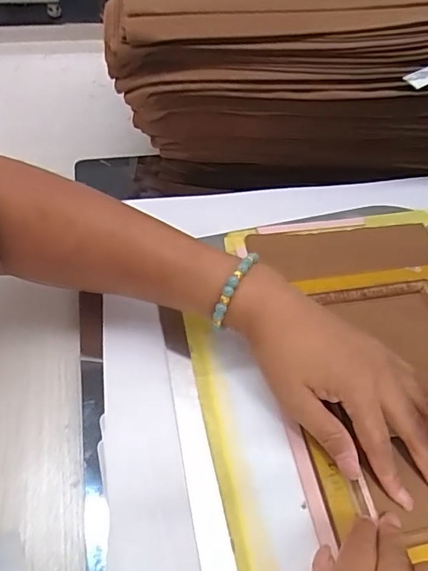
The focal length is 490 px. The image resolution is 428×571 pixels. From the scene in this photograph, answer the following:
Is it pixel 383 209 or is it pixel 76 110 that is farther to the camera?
pixel 76 110

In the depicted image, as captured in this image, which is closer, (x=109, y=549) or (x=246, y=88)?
(x=109, y=549)

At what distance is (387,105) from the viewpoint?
18.48 inches

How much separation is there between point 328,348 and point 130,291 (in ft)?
0.479

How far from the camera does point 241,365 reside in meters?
0.368

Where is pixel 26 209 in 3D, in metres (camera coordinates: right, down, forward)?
(-0.129, -0.052, 0.345)

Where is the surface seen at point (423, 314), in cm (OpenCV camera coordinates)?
(17.8, 2.5, 40.4)

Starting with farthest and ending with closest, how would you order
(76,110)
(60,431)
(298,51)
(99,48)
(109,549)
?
(99,48), (76,110), (298,51), (60,431), (109,549)

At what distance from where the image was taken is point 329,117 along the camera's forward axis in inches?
18.87

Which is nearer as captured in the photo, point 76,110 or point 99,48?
point 76,110

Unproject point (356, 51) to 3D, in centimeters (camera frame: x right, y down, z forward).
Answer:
(13.1, -21.4, 45.0)

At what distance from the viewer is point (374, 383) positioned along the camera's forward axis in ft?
0.971

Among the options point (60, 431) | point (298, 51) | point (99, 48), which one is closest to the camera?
point (60, 431)

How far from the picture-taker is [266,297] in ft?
1.076

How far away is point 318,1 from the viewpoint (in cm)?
45.3

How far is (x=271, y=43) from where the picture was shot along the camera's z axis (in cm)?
44.6

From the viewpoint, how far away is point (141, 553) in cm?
28.8

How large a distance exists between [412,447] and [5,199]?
0.317 m

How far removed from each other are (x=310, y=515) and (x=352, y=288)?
0.639 feet

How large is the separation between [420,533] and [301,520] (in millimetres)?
74

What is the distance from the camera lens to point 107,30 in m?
0.455

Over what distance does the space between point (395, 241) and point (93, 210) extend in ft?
0.955

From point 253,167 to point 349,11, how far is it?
6.66 inches
